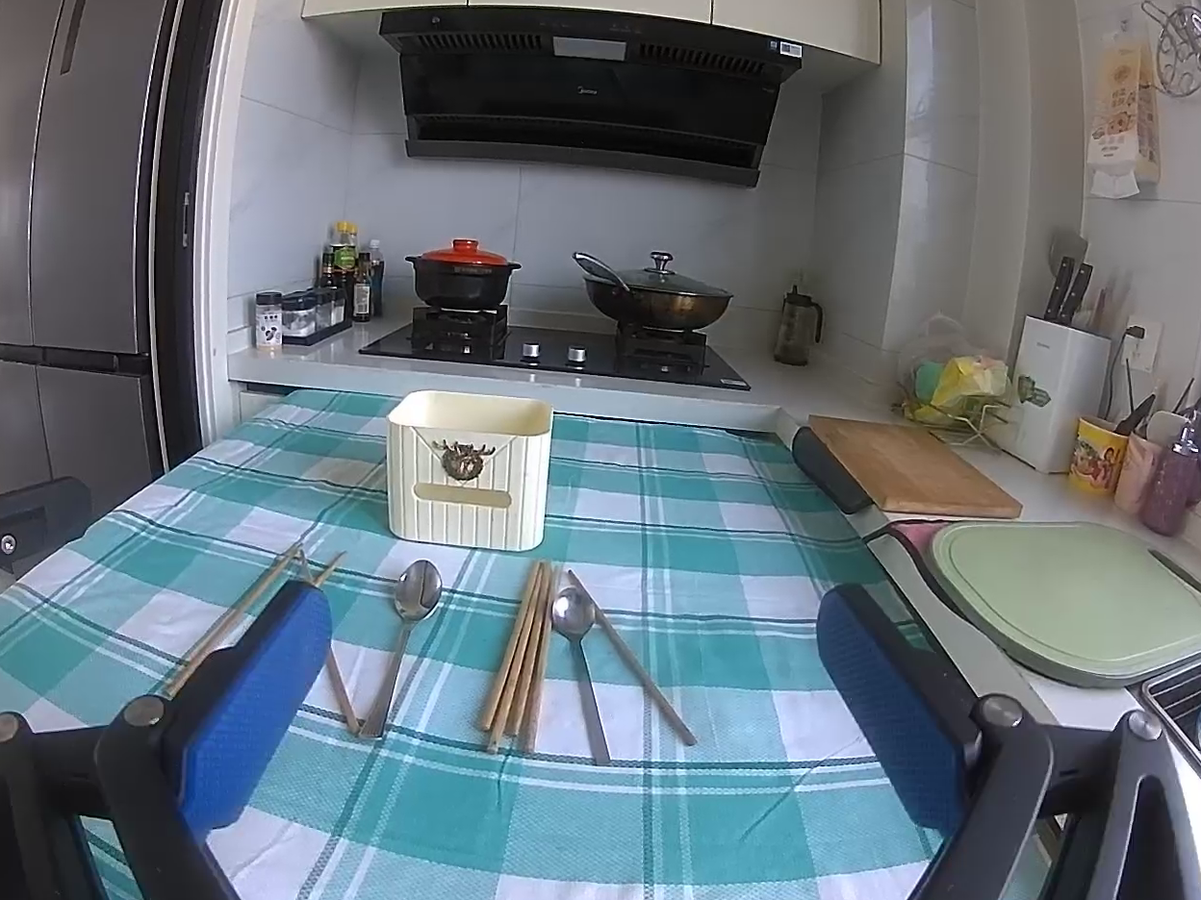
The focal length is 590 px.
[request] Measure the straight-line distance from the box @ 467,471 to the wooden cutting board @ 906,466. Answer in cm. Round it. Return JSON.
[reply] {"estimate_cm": 54}
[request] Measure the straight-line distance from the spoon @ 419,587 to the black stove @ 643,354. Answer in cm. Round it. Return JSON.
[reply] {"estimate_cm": 82}
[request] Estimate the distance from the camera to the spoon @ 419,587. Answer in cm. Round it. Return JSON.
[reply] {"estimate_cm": 47}
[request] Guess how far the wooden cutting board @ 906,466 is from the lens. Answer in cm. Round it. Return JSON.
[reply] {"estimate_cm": 67}
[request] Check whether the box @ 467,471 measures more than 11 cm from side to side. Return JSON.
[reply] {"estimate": true}
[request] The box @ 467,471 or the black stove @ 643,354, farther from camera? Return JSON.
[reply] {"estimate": "black stove"}
